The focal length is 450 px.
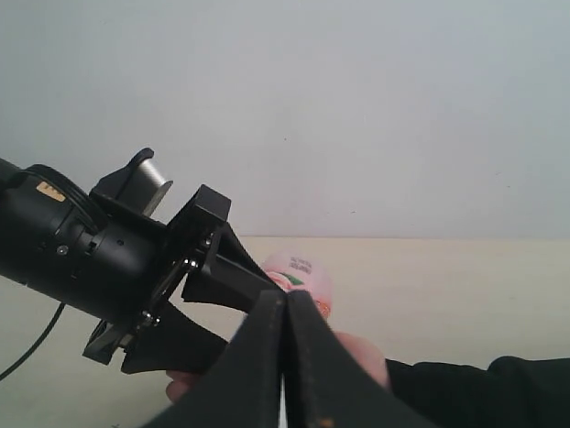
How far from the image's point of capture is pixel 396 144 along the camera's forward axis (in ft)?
2.051

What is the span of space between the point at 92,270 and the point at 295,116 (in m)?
0.445

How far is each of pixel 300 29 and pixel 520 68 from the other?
0.895 feet

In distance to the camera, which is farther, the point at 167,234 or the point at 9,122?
the point at 9,122

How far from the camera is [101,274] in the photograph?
0.823 feet

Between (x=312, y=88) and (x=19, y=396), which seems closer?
(x=19, y=396)

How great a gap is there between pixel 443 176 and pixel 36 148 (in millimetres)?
678

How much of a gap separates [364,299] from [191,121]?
367 millimetres

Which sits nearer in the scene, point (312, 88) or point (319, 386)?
point (319, 386)

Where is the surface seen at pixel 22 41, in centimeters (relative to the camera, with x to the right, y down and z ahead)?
(-40.8, -26.8, 69.6)

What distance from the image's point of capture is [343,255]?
0.666 meters

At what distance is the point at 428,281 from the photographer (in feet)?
1.902

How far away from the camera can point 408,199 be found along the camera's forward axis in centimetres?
66.0

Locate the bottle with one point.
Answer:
(301, 271)

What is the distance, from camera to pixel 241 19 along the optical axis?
0.597m

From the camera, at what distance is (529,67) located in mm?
539

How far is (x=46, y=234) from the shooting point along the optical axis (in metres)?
0.238

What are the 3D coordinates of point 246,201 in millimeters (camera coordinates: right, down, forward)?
(-62, -21, 733)
